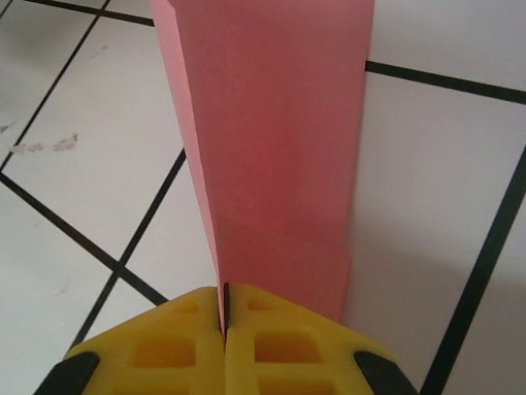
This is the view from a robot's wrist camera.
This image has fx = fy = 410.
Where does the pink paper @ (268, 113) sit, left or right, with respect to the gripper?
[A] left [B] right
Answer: B
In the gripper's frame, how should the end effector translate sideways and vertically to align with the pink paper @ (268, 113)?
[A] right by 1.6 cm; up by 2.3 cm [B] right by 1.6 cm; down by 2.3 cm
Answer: A
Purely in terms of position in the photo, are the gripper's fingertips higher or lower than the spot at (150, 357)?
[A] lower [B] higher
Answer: B
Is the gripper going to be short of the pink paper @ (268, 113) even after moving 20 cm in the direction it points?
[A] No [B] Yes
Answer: A
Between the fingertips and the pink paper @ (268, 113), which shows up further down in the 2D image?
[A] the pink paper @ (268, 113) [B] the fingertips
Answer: B
